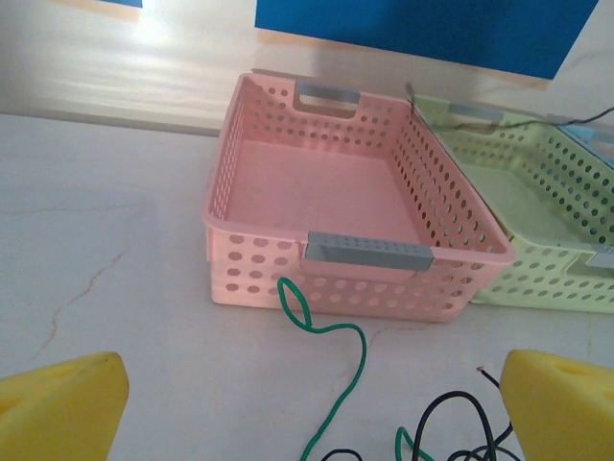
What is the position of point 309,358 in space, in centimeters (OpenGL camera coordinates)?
(0.1, -8.7, -25.5)

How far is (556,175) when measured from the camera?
47.8 centimetres

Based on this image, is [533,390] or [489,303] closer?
[533,390]

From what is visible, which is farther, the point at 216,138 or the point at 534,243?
the point at 216,138

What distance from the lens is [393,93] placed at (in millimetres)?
508

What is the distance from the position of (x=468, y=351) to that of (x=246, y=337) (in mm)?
167

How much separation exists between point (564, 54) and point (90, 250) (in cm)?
60.8

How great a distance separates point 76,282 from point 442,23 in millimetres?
481

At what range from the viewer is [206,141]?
46.3 centimetres

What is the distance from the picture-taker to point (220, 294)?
0.265m

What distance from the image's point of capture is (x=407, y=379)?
256 millimetres

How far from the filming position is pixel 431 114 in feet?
1.615

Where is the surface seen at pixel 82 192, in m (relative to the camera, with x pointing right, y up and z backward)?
(-0.207, 0.034, -0.345)

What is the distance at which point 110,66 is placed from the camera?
1.460 ft

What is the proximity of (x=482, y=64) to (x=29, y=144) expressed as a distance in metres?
0.548

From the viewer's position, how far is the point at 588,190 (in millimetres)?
433

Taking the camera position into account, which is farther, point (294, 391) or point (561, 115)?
point (561, 115)
